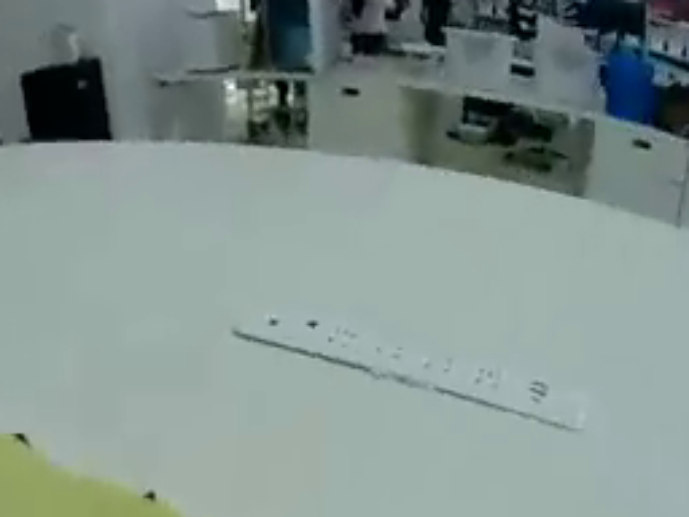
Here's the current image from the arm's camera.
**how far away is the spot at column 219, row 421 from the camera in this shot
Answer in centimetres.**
37.3 cm

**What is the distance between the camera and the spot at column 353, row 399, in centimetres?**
40.4 cm

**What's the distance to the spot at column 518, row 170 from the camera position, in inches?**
151.4 in

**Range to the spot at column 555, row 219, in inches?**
31.4 in

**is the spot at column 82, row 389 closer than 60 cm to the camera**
yep

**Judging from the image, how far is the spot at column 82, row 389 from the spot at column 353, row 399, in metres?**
0.209 m

